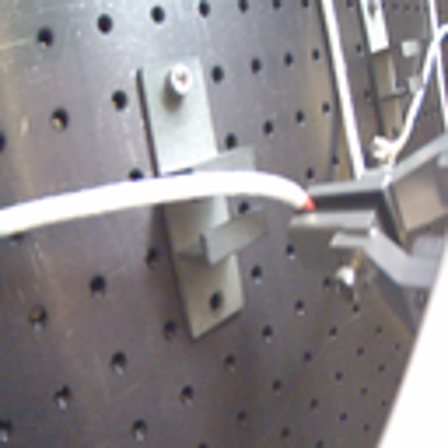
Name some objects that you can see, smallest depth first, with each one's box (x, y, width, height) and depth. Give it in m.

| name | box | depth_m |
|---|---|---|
| gray metal bracket | [140, 60, 126, 280] | 0.128 |
| silver screw | [168, 63, 24, 35] | 0.145 |

